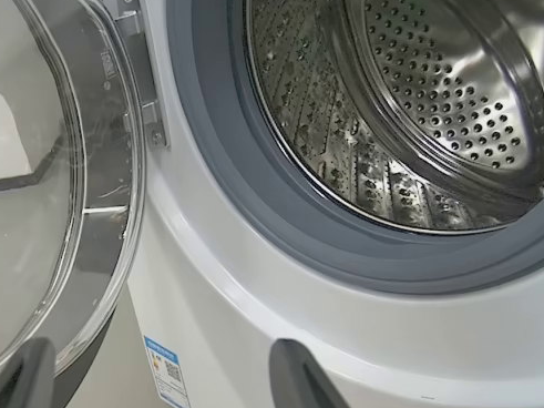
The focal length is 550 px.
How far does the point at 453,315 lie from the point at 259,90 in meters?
0.28

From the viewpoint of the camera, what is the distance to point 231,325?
0.56 m

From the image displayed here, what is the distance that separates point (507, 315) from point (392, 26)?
1.662ft

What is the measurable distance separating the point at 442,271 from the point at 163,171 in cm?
29.0

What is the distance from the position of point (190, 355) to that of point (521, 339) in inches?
14.96

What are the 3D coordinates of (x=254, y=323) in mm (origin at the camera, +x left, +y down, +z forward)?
(16, 118, 538)

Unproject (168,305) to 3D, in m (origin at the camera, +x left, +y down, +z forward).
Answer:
(0.121, 0.120, 0.636)

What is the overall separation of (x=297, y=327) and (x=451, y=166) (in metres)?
0.36

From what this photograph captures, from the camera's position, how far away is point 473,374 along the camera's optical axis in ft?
1.38

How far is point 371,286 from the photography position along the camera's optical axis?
45.5cm

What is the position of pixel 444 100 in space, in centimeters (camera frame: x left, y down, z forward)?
(-21.1, -12.4, 78.6)

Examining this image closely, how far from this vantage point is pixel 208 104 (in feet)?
1.68

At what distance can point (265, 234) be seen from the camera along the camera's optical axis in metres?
0.51

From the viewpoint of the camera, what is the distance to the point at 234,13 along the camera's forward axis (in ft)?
1.72

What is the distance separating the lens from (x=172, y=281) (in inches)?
23.98

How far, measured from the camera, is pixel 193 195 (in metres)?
0.56

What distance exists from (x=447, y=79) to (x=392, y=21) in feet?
0.34

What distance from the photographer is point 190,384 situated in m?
0.69
